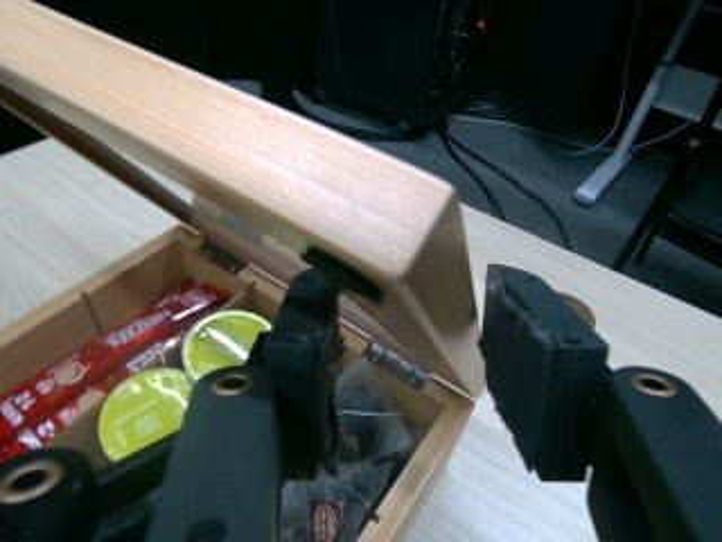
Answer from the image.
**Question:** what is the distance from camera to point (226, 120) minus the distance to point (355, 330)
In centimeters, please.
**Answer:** -20.7 centimetres

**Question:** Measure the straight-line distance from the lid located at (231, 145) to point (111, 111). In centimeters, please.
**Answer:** 2.4 centimetres

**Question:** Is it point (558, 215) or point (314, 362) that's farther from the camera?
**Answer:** Point (558, 215)

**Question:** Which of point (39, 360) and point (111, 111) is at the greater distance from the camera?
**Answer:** Point (39, 360)

